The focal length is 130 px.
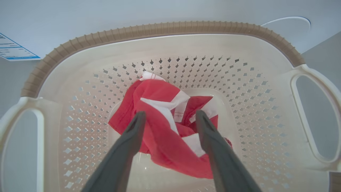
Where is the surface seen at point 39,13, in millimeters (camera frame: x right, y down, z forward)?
(-150, -92, 142)

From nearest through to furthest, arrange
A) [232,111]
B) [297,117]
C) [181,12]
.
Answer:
[297,117]
[181,12]
[232,111]

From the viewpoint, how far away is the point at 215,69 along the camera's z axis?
0.19 meters

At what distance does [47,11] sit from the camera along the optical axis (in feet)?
0.46

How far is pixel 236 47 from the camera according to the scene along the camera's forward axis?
14.8 cm

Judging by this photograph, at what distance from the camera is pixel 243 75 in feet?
0.55

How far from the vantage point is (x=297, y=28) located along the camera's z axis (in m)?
0.19

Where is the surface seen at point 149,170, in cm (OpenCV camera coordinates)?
(-3.5, 13.1, 22.1)

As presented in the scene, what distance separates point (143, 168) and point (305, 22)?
1.095ft

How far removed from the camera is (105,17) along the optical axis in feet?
0.51

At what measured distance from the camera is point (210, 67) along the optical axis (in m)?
0.19

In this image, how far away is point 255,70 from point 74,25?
0.23m

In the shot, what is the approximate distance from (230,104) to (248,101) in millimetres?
33

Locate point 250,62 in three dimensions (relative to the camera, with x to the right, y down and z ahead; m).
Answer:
(0.095, -0.035, 0.151)

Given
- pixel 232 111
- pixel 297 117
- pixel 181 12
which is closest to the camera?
pixel 297 117

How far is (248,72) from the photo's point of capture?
0.519 ft

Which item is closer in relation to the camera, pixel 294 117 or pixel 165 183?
pixel 294 117

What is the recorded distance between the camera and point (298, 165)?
11.9cm

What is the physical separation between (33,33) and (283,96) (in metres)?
0.32

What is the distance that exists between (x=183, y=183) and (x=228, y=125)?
118mm

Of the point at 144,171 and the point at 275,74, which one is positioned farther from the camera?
the point at 144,171

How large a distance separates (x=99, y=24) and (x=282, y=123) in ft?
0.80

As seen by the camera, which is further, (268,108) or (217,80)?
(217,80)
